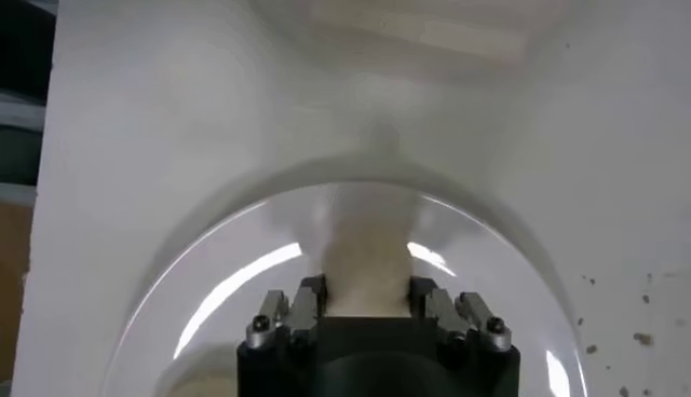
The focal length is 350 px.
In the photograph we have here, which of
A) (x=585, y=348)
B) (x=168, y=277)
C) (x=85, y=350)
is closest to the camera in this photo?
(x=168, y=277)

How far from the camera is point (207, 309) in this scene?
227 millimetres

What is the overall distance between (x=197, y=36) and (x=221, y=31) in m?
0.018

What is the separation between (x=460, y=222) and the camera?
9.17 inches

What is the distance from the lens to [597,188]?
263 millimetres

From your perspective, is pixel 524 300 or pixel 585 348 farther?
pixel 585 348

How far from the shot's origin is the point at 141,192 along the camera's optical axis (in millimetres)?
244

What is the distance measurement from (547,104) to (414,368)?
0.227 meters

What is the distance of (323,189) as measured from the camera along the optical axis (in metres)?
0.222

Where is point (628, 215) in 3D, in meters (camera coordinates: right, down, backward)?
(0.210, 0.011, -0.263)

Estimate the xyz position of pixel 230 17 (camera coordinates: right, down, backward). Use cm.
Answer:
(-8.5, -13.0, -25.1)

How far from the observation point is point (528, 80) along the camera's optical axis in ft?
0.861

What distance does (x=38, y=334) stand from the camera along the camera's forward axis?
0.776ft

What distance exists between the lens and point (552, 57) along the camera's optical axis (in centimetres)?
26.4

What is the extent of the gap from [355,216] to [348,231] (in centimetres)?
1.1

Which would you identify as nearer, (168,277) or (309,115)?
(168,277)

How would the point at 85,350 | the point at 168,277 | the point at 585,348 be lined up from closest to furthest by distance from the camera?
the point at 168,277 → the point at 85,350 → the point at 585,348

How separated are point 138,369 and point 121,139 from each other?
0.152m

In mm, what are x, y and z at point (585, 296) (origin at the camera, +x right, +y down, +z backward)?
(175, 71, -260)

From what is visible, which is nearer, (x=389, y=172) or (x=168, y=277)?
(x=168, y=277)

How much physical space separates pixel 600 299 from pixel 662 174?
10.6 cm

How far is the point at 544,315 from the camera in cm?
23.7

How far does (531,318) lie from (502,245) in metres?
0.056
